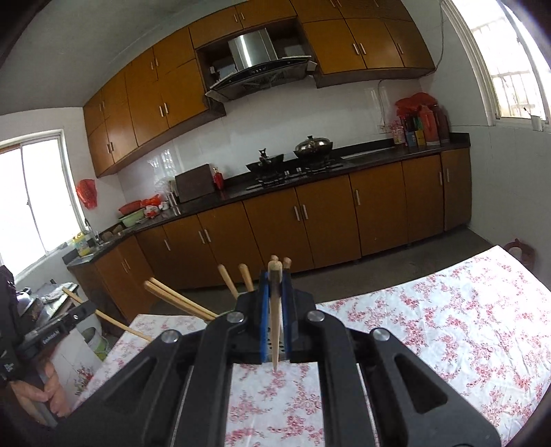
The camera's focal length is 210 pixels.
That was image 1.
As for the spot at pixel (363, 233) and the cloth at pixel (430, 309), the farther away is the spot at pixel (363, 233).
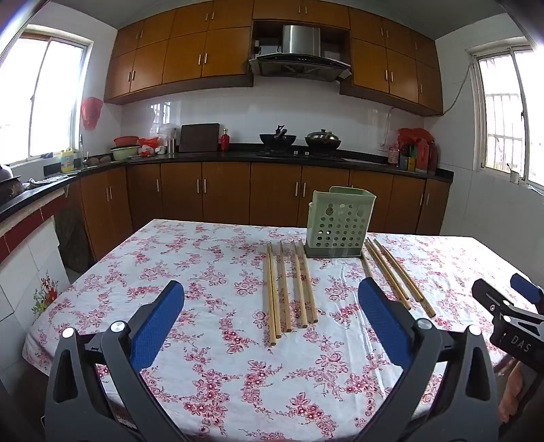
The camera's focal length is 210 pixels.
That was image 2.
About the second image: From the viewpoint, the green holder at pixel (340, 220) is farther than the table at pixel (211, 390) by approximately 0.25 m.
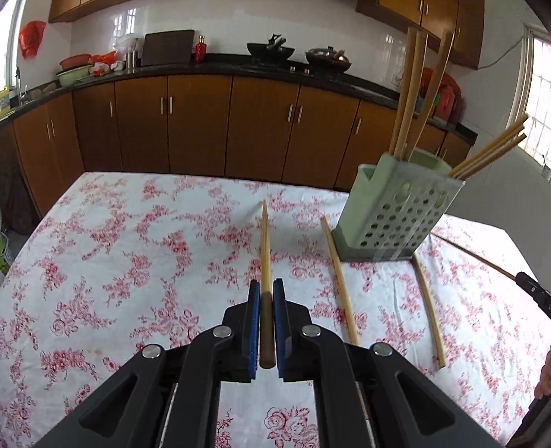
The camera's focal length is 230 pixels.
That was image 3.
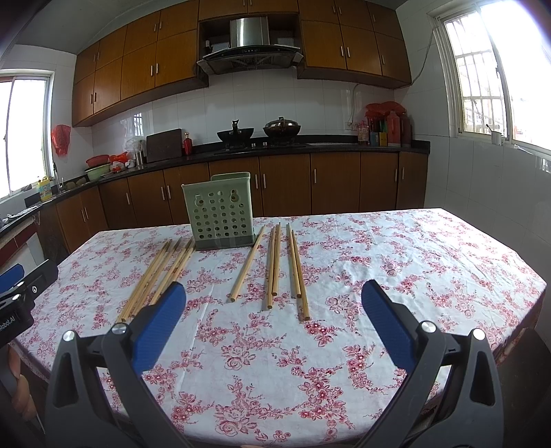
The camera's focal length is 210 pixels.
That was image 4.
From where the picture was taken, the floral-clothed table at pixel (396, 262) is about 0.33 m away.
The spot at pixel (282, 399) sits 0.15 m from the camera.
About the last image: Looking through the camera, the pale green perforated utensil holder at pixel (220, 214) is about 0.40 m away.
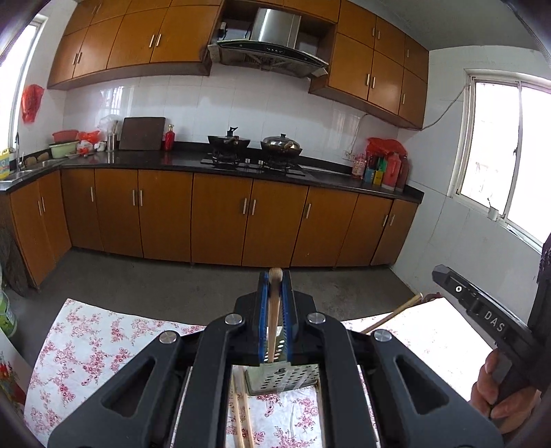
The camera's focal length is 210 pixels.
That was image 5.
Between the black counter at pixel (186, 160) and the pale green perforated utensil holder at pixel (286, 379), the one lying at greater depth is the black counter.
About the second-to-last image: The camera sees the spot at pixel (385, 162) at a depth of 1.50 m.
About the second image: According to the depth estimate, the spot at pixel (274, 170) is 1.50 m from the camera.
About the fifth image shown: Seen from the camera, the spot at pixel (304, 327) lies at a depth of 0.08 m.
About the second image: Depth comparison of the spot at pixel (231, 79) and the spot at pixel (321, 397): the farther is the spot at pixel (231, 79).
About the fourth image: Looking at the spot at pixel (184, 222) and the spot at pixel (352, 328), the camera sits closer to the spot at pixel (352, 328).
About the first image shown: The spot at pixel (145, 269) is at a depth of 1.71 m.
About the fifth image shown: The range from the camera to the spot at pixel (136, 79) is 1.23 m.
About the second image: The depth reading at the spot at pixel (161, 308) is 0.08 m.
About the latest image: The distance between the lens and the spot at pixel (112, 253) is 1.27 m.
